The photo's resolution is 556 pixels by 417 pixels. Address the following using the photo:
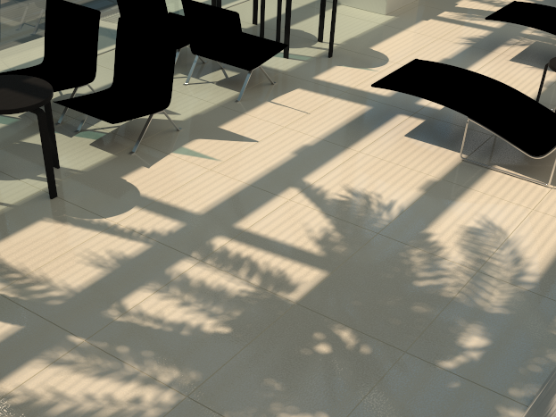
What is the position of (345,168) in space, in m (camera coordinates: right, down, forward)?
(0.59, -0.34, 6.92)

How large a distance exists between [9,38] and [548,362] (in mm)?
5975

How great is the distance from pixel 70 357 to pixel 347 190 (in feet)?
9.46

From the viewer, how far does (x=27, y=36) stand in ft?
26.7

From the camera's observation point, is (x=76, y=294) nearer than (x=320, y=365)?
No

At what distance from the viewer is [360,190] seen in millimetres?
6584

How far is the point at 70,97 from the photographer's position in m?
7.48

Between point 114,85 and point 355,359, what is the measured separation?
4.02 m

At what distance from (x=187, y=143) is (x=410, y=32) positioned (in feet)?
13.9

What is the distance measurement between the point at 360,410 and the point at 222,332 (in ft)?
3.45

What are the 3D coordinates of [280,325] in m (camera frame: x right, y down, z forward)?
(0.02, 0.75, 4.97)

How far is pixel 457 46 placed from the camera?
984 cm

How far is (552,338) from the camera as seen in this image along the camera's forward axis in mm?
4973

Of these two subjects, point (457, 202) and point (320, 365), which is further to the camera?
point (457, 202)

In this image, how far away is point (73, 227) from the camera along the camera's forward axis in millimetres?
5883

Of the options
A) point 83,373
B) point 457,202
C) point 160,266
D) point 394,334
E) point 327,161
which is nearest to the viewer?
point 83,373

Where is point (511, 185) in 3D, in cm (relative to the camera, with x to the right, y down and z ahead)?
(201, -19, 679)

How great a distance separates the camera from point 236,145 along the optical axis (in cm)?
722

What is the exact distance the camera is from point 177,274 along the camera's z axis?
5.41 metres

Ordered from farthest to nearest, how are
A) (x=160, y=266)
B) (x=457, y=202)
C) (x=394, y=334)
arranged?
(x=457, y=202) → (x=160, y=266) → (x=394, y=334)

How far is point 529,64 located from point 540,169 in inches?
108

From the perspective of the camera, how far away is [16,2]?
793 centimetres

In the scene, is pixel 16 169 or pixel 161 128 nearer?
pixel 16 169
